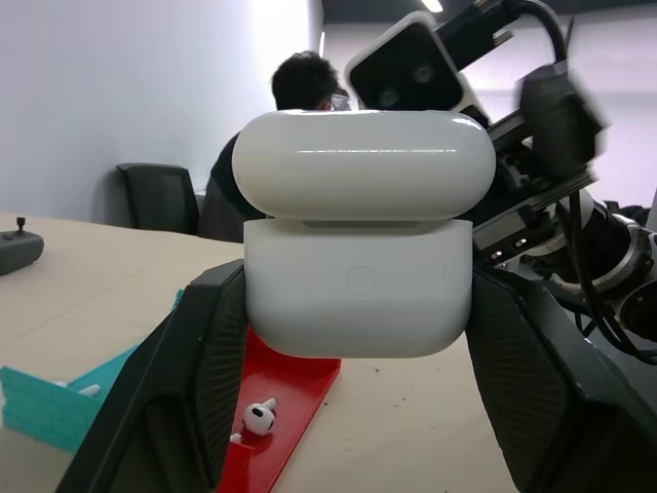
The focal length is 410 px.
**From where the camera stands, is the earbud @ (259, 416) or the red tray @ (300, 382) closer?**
the earbud

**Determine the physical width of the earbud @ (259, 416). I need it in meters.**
0.019m

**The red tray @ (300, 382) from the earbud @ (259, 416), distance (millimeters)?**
67mm

